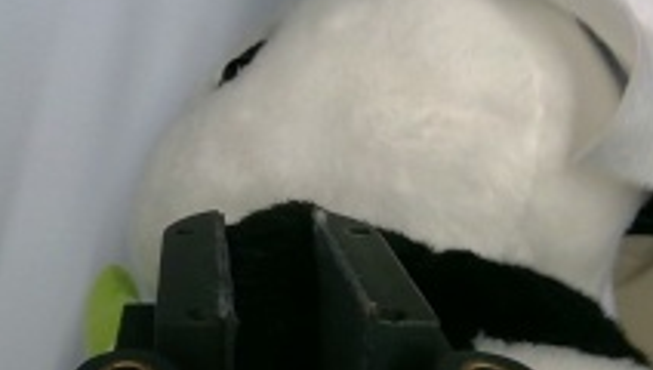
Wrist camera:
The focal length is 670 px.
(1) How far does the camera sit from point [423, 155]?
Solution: Approx. 14.4 cm.
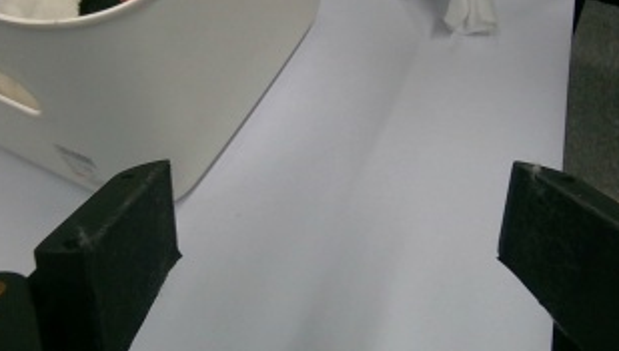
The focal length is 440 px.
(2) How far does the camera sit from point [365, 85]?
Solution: Approx. 34.1 cm.
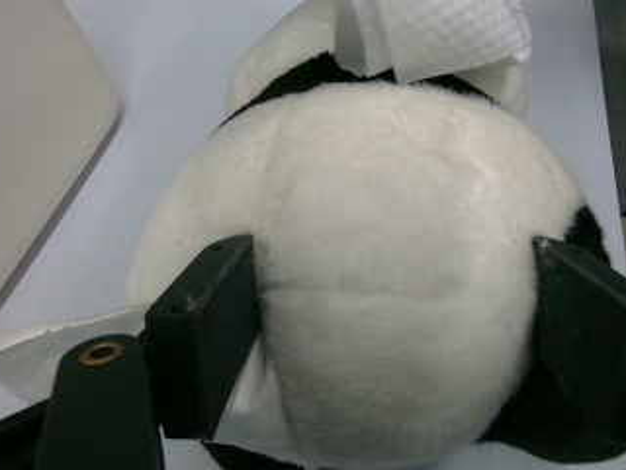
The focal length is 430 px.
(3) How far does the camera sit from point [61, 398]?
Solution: Approx. 5.9 cm.
